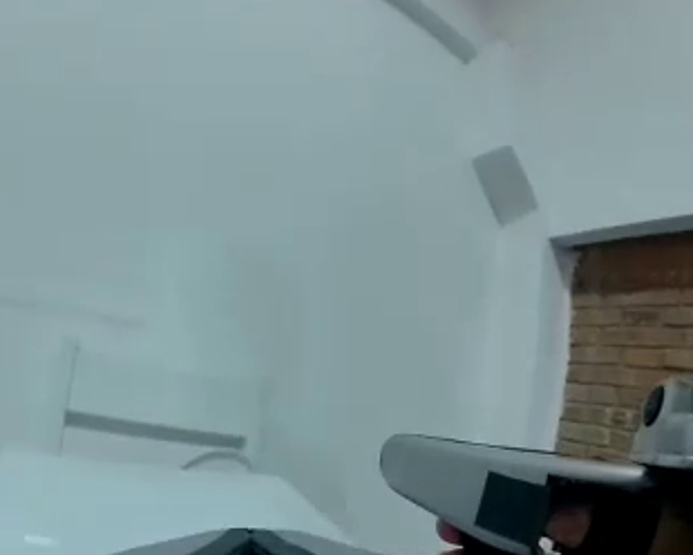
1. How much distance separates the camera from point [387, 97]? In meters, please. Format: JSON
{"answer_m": 0.942}
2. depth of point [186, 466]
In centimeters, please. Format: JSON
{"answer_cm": 44.4}
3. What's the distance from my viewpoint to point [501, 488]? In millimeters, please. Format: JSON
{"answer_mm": 95}
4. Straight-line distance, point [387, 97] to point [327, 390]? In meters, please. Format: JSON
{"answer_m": 0.785}
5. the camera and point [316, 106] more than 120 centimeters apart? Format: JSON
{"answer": false}
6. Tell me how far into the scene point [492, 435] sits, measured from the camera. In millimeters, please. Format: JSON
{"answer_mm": 939}
